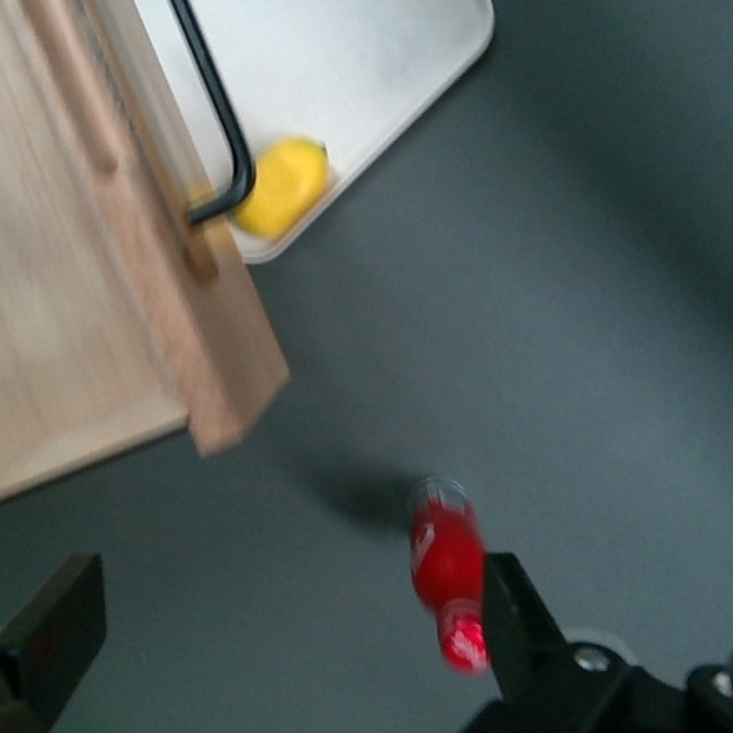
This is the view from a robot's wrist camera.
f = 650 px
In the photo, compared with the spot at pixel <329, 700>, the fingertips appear higher.
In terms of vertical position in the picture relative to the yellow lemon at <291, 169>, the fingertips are further down.
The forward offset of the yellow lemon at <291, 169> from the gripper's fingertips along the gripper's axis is 0.31 metres.
